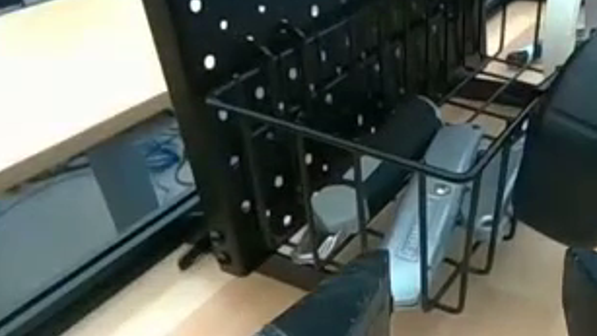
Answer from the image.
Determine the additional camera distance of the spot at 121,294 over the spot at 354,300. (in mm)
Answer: 292 mm
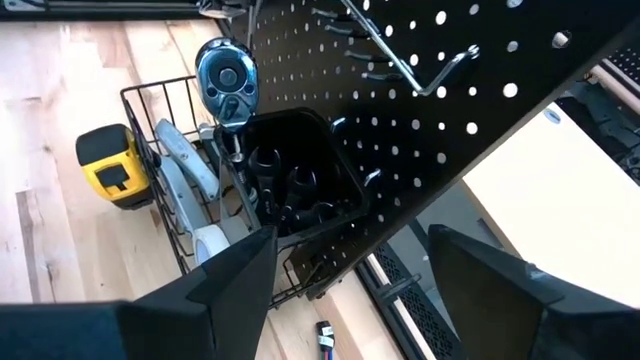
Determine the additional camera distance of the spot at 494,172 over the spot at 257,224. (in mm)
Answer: 746 mm
